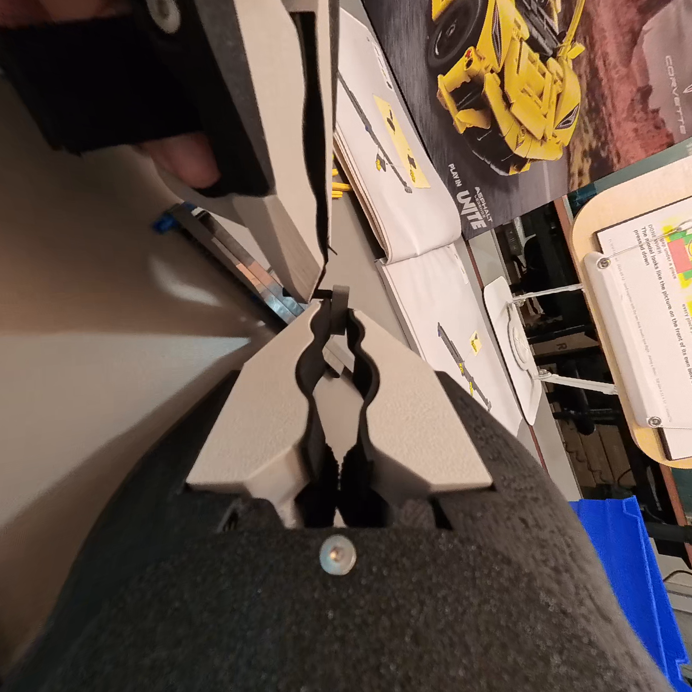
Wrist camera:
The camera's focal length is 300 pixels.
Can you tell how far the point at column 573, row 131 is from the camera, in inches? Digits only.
13.1
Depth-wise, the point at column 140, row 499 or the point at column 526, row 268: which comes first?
point at column 140, row 499
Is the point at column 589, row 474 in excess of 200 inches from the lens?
no
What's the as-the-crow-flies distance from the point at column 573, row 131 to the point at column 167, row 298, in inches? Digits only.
17.3
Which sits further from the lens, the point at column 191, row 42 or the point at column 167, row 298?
point at column 167, row 298
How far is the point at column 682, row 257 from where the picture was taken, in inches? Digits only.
13.1
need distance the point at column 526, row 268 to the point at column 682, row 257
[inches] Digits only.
74.5
